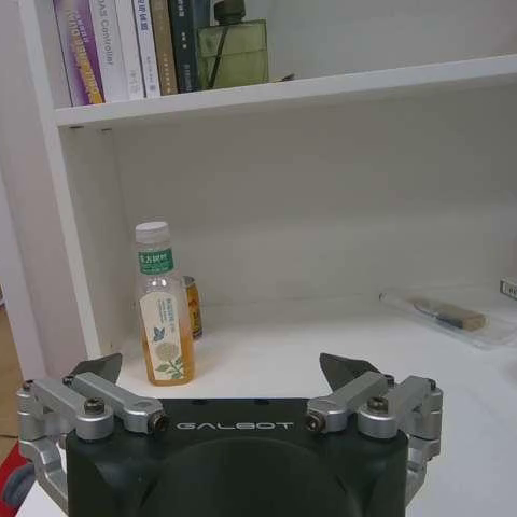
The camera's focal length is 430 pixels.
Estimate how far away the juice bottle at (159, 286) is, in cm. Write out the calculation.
Real span ~ 20.4 cm
Edge pixels: (152, 222), (172, 384)
Span in the image = sqrt((172 - 152)**2 + (384 - 222)**2) = 163 px
Distance = focal length * real span / span in the image = 430 * 20.4 / 163 = 53.8 cm
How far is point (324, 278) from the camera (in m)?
0.756
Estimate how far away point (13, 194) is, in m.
0.747
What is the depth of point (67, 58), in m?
0.511
